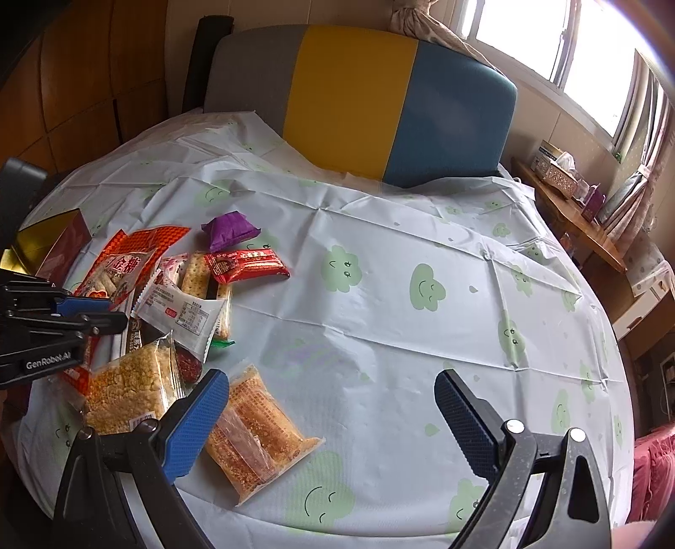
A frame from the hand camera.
### What's the z-distance of the surface at (262,361) from the camera? Answer in a sentence.
The range from the camera to the surface at (262,361) is 19.9 cm.

### Give the range difference of the surface at (295,253) relative to the surface at (154,394). Answer in a sentence.
The additional distance from the camera to the surface at (295,253), beyond the surface at (154,394), is 15.0 cm.

### please estimate depth for the surface at (500,227)
Answer in a sentence.
From the viewpoint of this photo, the surface at (500,227) is 52.8 cm away.

### How far is the surface at (264,349) from where the picture was taken? Answer in a sentence.
Measured from the camera, the surface at (264,349) is 20.6 cm away.

### At what distance from the camera does the surface at (353,130) appear? Answer in a sentence.
The estimated depth of the surface at (353,130) from the camera is 71.9 cm.

### From this vantage point, how far off is the surface at (399,260)? Tell me briefly.
The depth at the surface at (399,260) is 29.6 cm.

